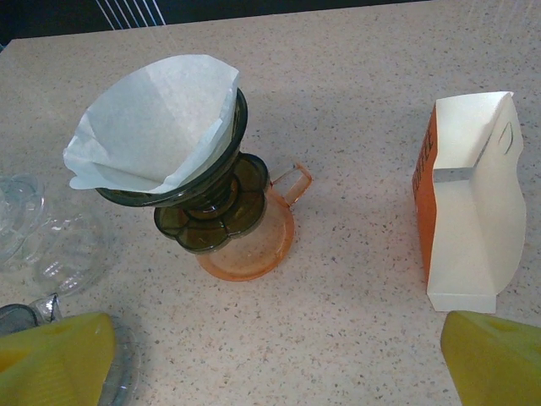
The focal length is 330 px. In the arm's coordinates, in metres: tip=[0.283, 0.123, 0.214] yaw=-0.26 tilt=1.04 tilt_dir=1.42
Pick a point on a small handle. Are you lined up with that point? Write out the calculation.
Small handle: pixel (303, 183)
Going straight down, the gripper lands at: (326, 386)
Offset right in the image: about -0.002 m
Offset up in the image: about 0.165 m
Image right, in the arm's axes = (cos(yaw), sin(yaw)) = (cos(-0.26), sin(-0.26)) = (0.966, -0.257)
Image up, in the arm's axes = (-sin(yaw), cos(yaw)) = (0.257, 0.966)
Move = offset right * image right + offset up * image up = -0.002 * (0.966, -0.257) + 0.165 * (0.257, 0.966) = (0.040, 0.160) m
New position = tip + move = (0.283, 0.123) + (0.040, 0.160) = (0.323, 0.283) m
Length of the move = sqrt(0.040^2 + 0.160^2) = 0.165 m
Lined up (within 0.02 m)? 0.165 >= 0.02, so no
